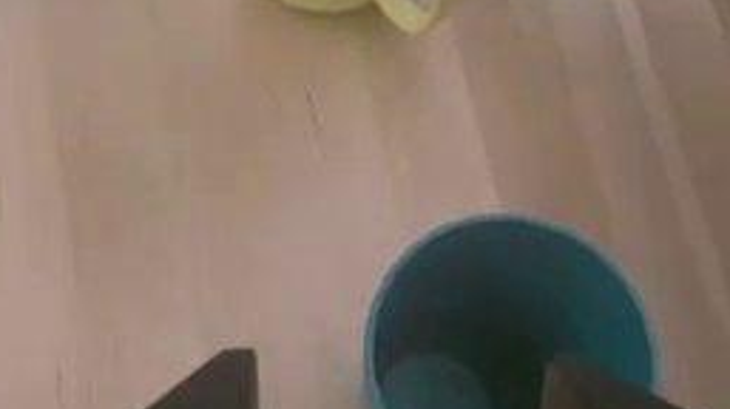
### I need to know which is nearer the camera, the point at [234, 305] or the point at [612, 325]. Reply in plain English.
Of the two, the point at [234, 305] and the point at [612, 325], the one nearest the camera is the point at [612, 325].

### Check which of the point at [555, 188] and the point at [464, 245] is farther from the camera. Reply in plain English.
Measured from the camera, the farther of the point at [555, 188] and the point at [464, 245] is the point at [555, 188].

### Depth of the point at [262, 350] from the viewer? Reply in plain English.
The image puts the point at [262, 350] at a depth of 376 millimetres.

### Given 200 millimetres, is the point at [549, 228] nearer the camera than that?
no

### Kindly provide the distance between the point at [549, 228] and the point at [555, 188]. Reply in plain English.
From the point at [549, 228] to the point at [555, 188] it is 145 millimetres.

